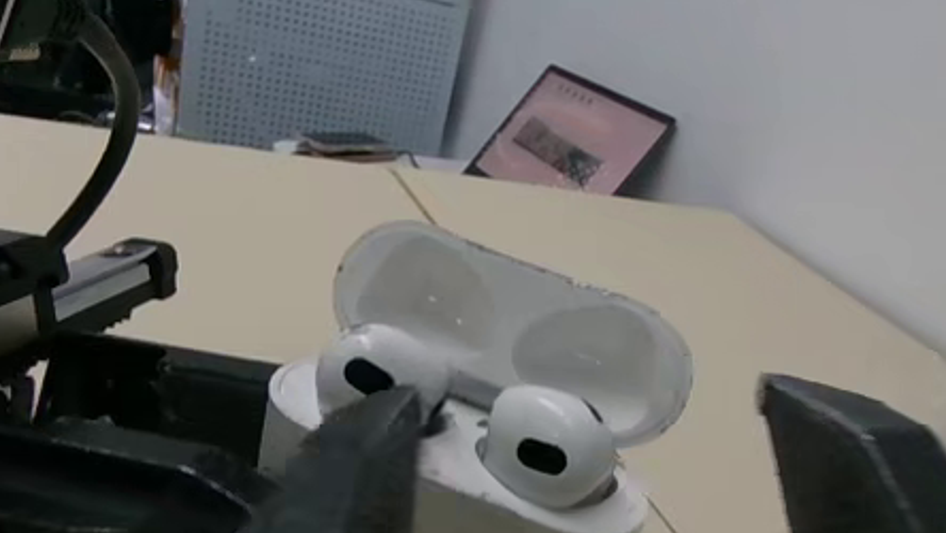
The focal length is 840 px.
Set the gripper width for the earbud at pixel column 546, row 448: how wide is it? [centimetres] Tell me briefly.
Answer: Looks like 1.6 cm.
